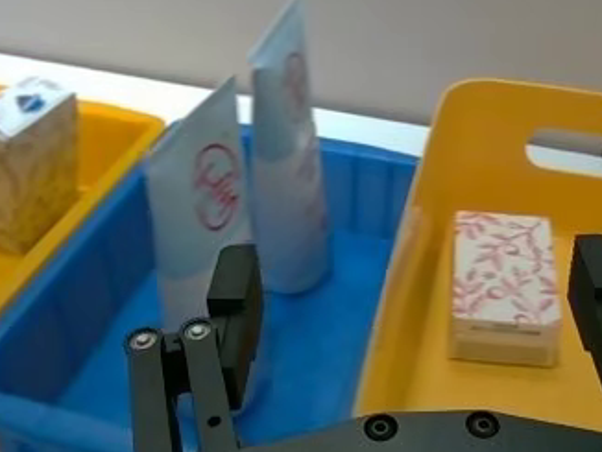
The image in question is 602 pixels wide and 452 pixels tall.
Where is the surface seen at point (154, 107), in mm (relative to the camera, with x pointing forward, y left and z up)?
(649, 127, 104)

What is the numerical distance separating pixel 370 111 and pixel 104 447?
41.7 cm

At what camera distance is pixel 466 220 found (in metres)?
0.474

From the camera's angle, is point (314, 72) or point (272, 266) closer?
point (272, 266)

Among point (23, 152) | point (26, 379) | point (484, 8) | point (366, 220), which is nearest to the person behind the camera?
point (26, 379)

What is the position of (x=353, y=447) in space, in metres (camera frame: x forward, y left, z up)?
(0.118, -0.009, -0.035)

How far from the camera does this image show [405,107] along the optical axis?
0.637 meters

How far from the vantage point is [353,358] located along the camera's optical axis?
0.430 metres

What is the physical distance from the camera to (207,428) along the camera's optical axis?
14.2 cm

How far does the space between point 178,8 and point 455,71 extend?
249mm

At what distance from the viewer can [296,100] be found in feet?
1.279

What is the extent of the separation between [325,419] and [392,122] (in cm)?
31.4

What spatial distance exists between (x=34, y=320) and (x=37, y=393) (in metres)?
0.041

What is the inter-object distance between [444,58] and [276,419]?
1.118ft

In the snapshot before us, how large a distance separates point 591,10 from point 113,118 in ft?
1.196

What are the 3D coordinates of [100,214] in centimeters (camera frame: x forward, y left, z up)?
(42.2, 11.1, 0.7)

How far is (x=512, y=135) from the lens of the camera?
18.52 inches

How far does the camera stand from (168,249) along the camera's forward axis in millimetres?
310

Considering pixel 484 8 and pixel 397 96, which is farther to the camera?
pixel 397 96

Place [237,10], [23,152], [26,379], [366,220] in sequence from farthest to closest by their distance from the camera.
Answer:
[237,10]
[366,220]
[23,152]
[26,379]

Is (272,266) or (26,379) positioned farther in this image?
(272,266)

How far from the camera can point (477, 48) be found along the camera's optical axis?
22.89 inches

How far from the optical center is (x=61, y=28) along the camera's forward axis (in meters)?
0.692
